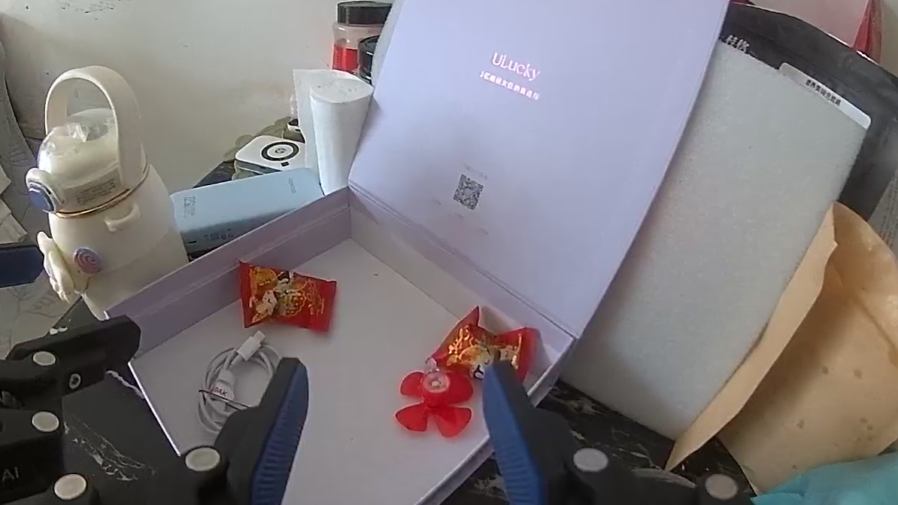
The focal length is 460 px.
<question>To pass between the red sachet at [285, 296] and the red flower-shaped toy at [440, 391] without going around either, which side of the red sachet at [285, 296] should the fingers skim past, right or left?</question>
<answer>Right</answer>
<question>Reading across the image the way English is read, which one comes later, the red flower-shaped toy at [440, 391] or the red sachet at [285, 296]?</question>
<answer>The red flower-shaped toy</answer>
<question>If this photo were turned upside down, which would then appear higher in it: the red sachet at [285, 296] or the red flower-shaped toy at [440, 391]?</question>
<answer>The red flower-shaped toy</answer>
